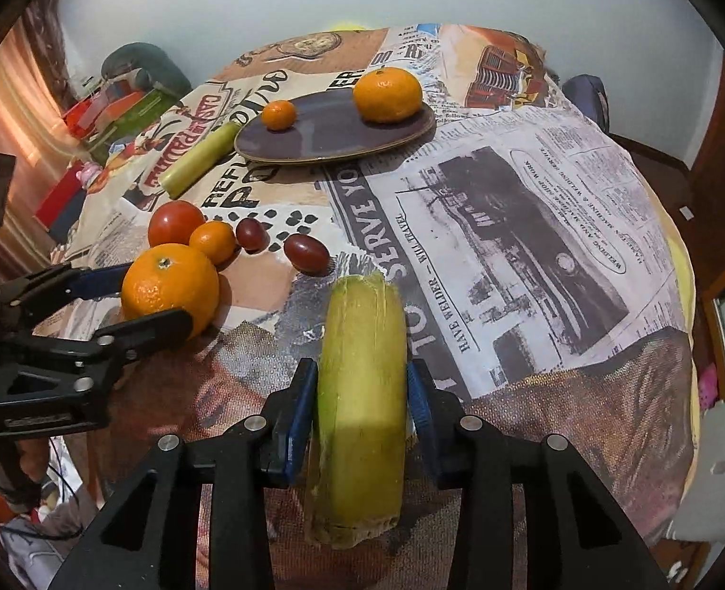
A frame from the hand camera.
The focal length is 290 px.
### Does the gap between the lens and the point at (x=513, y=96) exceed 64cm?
no

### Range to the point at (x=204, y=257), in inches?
~6.0in

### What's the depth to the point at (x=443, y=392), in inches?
~3.6in

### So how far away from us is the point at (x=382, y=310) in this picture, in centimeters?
~11.9cm

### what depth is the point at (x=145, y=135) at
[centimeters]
~31.5cm

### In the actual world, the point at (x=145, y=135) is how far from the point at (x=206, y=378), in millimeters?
~431mm

